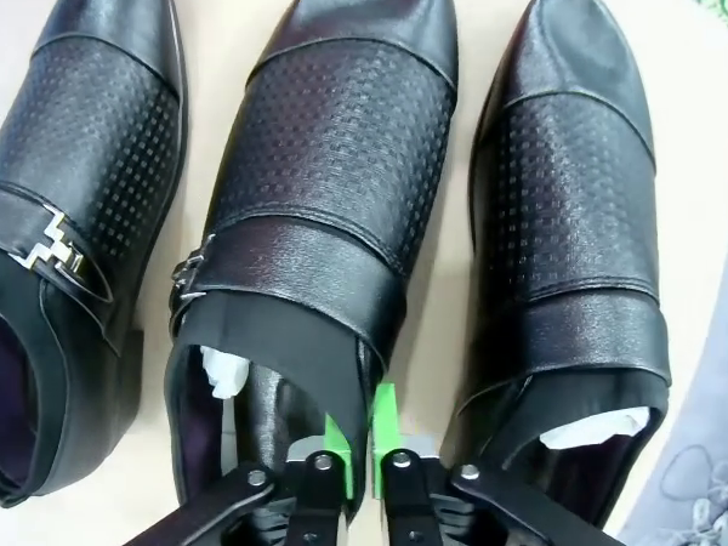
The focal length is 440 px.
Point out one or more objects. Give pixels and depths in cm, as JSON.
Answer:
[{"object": "white paper stuffing", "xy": [222, 374], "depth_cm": 12.3}]

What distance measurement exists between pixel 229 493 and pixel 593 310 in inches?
4.23

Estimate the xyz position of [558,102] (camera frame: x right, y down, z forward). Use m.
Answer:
(0.072, -0.064, 0.144)

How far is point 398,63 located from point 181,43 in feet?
0.375

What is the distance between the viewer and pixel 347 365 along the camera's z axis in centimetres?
11.4

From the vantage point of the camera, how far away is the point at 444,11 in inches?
5.95

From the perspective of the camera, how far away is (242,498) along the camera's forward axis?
8.5 cm

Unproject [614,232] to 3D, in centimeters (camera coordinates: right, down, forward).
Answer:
(8.2, -1.4, 12.8)

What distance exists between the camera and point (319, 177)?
0.420 feet

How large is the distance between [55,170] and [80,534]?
0.288m

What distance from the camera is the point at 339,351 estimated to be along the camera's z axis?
0.370ft

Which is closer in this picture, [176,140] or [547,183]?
[547,183]

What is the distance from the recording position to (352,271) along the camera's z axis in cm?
12.0

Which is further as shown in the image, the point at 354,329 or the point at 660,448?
the point at 660,448

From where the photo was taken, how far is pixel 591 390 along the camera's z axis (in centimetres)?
10.7

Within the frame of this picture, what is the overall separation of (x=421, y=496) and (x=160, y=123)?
17.3 centimetres

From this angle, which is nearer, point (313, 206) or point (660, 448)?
point (313, 206)

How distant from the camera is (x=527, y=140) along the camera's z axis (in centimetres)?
14.7
